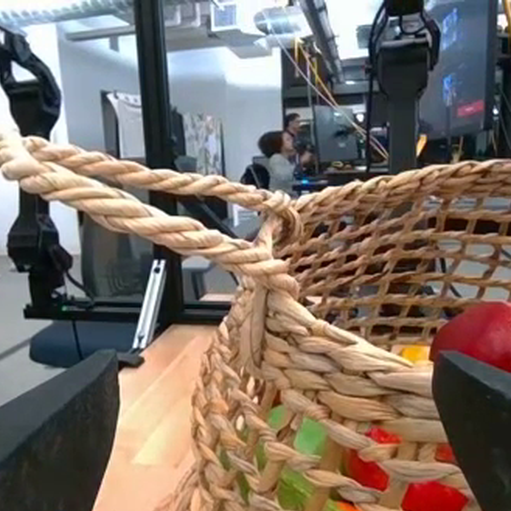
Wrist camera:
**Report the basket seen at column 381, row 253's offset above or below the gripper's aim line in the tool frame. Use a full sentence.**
The up/down move of the end effector in its own frame that lines it up with the basket seen at column 381, row 253 is 2.5 inches down.

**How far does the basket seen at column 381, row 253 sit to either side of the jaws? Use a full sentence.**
Measured sideways from the fingers, the position of the basket is 4.1 inches right.

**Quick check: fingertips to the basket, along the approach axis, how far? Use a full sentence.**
Along the tool axis, the basket sits beyond the tool tip by 11.3 inches.

